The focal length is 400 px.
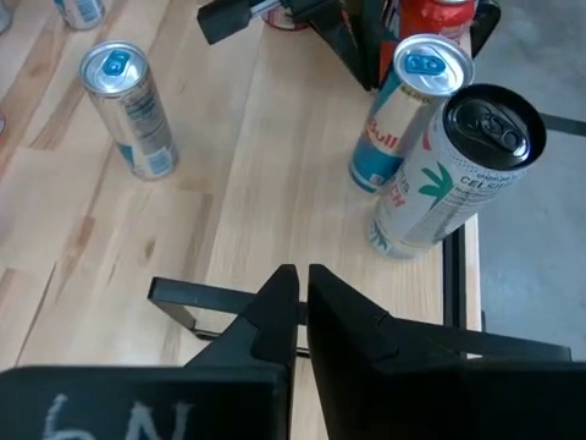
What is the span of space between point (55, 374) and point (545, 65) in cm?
203.7

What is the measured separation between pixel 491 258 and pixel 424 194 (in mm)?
1204

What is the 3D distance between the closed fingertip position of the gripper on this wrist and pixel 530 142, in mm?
166

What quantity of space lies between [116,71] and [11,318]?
0.778 ft

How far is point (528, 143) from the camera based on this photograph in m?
0.21

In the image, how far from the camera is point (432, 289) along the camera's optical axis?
336 mm

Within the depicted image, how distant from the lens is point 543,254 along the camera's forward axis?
133.1cm

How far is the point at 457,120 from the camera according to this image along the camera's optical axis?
8.43 inches

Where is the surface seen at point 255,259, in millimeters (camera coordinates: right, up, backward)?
(-32, -33, -333)

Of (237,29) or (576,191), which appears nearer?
(237,29)

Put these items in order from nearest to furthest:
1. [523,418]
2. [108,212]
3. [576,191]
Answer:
[523,418] → [108,212] → [576,191]

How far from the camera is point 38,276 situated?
354 millimetres

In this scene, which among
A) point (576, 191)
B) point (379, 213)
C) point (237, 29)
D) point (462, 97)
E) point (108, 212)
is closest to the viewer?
point (462, 97)

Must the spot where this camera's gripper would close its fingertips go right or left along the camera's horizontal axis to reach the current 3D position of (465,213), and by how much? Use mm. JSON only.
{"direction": "right", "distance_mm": 101}

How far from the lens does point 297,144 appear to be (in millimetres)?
380

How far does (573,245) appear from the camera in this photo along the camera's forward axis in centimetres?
135.5

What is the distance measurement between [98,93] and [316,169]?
0.19 meters

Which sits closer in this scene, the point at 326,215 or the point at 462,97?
the point at 462,97

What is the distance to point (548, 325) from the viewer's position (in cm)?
124.1

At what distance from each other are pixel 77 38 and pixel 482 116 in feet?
1.55

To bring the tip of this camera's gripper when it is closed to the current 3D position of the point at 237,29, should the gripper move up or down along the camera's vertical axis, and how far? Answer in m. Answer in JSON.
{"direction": "up", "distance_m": 0.135}

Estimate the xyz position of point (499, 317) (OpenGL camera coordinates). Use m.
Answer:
(0.624, -0.294, -1.233)

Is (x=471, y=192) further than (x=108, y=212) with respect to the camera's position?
No

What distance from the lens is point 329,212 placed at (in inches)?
13.97

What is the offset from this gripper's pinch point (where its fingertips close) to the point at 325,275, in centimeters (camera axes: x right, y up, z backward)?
(0.4, 0.4, 1.2)

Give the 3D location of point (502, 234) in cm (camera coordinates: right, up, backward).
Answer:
(68.8, -4.6, -134.4)

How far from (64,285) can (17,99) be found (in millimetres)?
231
